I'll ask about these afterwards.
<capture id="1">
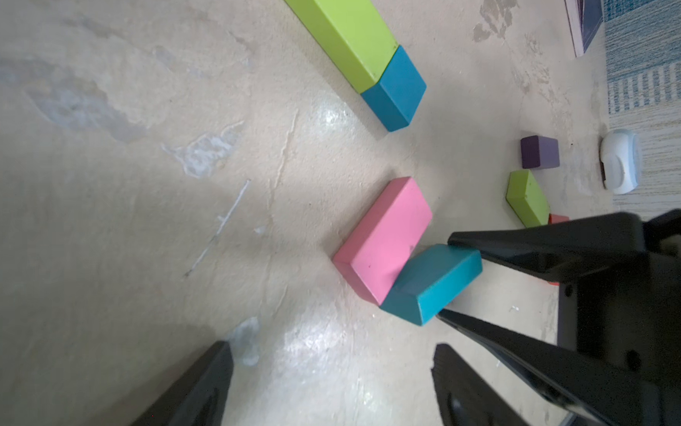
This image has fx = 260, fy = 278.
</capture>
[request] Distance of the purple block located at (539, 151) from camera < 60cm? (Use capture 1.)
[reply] Yes.
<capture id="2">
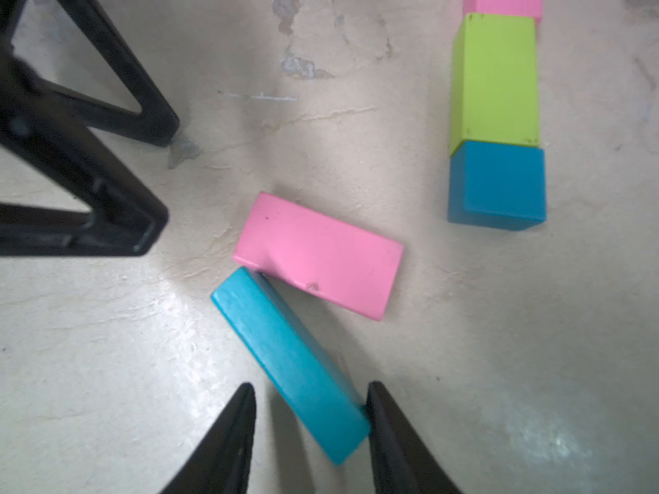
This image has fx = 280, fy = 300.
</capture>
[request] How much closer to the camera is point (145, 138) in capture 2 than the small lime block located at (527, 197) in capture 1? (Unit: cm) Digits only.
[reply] 10.6
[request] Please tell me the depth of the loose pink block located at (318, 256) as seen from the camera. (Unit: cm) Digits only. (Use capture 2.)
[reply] 10.4
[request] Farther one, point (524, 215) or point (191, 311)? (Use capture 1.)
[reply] point (524, 215)
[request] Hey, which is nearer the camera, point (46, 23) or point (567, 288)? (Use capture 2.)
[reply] point (567, 288)
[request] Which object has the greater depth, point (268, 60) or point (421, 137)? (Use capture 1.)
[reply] point (421, 137)
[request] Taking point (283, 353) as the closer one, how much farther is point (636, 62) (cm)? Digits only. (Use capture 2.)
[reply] 5.3
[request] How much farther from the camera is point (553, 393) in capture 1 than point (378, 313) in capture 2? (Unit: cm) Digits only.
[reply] 2.7
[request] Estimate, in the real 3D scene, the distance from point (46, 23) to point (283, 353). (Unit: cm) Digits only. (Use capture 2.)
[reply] 21.4
